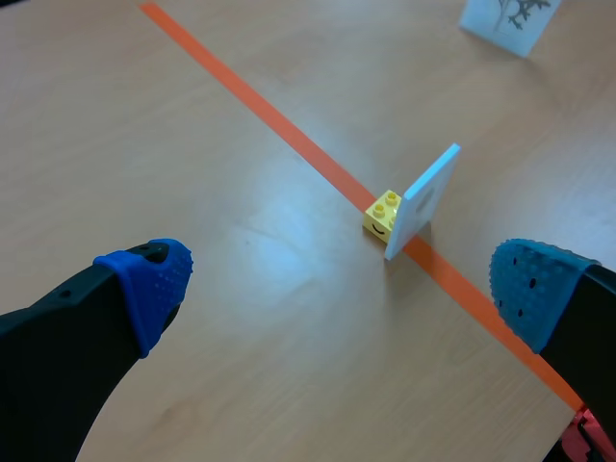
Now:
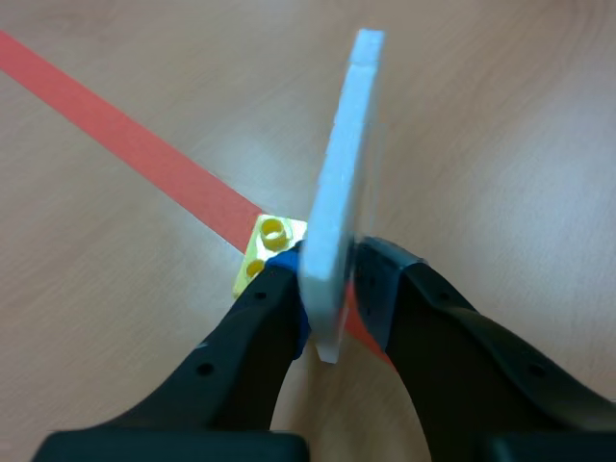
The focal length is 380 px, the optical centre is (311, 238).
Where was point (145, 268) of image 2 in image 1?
[311, 202]
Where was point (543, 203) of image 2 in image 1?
[500, 206]
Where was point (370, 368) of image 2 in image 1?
[406, 258]
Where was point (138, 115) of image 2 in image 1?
[305, 128]
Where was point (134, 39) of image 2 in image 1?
[301, 83]
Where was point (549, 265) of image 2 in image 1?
[494, 233]
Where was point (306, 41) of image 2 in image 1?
[395, 101]
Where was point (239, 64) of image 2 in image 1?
[358, 108]
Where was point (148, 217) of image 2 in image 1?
[311, 179]
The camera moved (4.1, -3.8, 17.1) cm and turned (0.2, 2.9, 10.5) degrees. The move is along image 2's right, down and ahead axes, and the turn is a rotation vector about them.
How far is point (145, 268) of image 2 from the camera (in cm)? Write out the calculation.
In image 1: (311, 202)
Lens distortion: small
With the camera's turn undone = (311, 202) rotated by (-0.2, -2.9, -10.5) degrees = (285, 206)
Parallax in x = 285 - 145 = 140 px
Pixels from centre = 285 - 311 = -26 px
Depth = (focal length * move right - pixels from centre * move ahead) / parallax = (380 * 4.1 - (-26) * 17.1) / 140 = (1558 - (-444.6)) / 140 = 2002.6 / 140 = 14.3 cm
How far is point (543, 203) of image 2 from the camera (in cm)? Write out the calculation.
In image 1: (500, 206)
Lens distortion: small
With the camera's turn undone = (500, 206) rotated by (-0.2, -2.9, -10.5) degrees = (468, 177)
Parallax in x = 468 - 543 = -75 px
Pixels from centre = 468 - 311 = 157 px
Depth = (focal length * move right - pixels from centre * move ahead) / parallax = (380 * 4.1 - 157 * 17.1) / (-75) = (1558 - 2684.7) / (-75) = -1126.7 / (-75) = 15.0 cm
